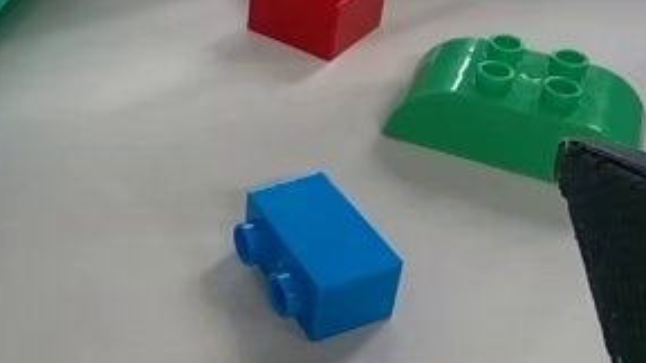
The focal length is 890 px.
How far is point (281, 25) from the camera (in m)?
0.274
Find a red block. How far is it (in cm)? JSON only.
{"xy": [317, 3], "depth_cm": 26.4}
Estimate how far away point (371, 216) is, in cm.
20.9
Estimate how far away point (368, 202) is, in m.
0.213
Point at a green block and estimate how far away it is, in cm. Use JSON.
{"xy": [496, 104], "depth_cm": 21.9}
